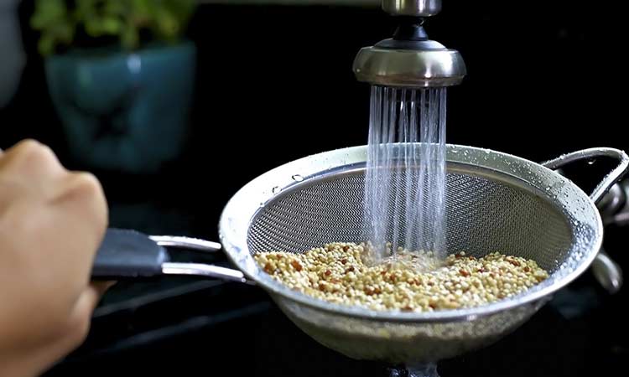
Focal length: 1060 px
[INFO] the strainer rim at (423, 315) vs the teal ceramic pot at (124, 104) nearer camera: The strainer rim
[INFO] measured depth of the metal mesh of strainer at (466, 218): 0.651 metres
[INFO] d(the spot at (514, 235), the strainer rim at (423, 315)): 0.166 metres
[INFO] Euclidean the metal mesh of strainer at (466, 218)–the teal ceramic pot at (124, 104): 0.485 metres
